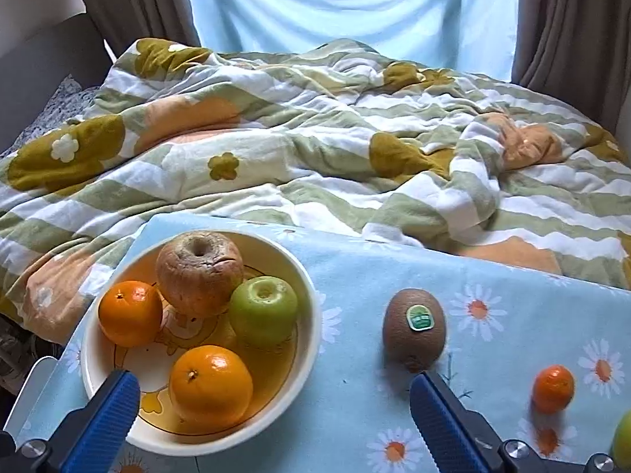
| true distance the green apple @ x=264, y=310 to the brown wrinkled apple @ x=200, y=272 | 2.1 inches. |
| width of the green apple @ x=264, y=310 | 1.9 inches. |
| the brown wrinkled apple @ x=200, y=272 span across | 2.7 inches. |
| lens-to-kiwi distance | 9.2 inches. |
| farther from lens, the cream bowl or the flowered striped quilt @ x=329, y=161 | The flowered striped quilt. |
